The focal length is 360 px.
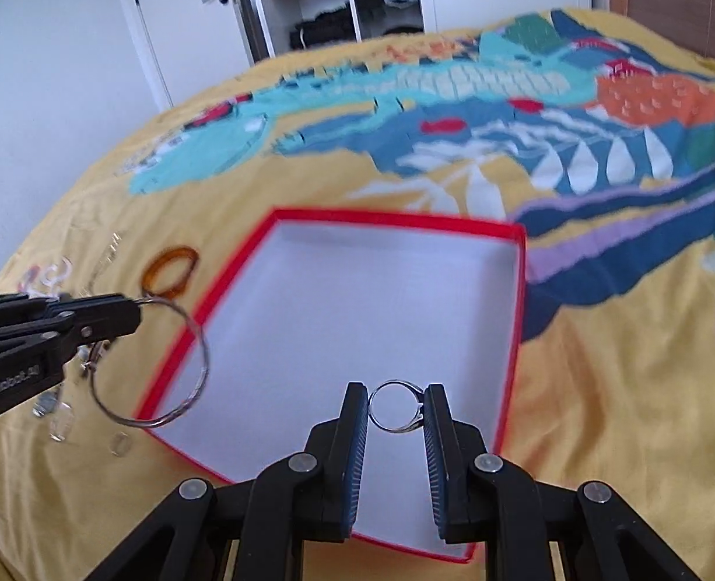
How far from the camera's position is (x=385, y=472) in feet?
0.582

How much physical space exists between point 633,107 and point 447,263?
408mm

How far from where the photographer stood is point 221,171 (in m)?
0.483

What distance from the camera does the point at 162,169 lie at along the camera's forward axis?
1.899 feet

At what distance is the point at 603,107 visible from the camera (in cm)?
39.0

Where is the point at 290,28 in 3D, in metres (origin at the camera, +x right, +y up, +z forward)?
(-0.368, 1.295, 1.420)

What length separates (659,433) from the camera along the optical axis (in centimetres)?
13.4

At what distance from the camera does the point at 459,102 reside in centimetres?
47.3

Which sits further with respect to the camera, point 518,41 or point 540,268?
point 518,41

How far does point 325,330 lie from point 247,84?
37.49 inches

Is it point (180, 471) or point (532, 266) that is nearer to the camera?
point (180, 471)

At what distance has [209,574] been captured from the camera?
4.9 centimetres

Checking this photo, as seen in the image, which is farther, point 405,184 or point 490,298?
point 405,184

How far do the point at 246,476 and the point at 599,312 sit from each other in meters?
0.250

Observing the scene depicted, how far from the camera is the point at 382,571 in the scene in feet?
0.457

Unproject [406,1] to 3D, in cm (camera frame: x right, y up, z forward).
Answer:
(16.2, 120.6, 112.8)
